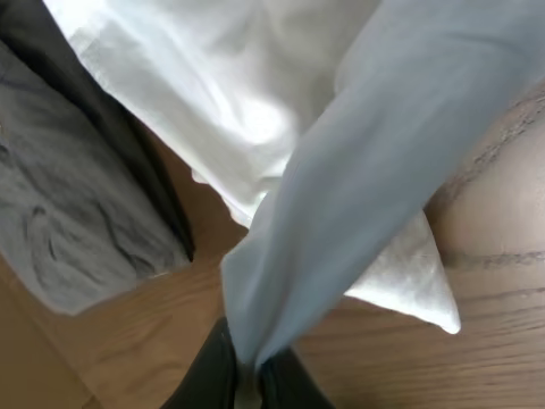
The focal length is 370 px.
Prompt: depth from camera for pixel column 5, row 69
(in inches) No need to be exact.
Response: 9 in

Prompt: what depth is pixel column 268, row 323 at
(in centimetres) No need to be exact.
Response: 9 cm

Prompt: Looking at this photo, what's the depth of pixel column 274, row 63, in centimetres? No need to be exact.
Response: 20 cm

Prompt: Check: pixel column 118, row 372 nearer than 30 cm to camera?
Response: no

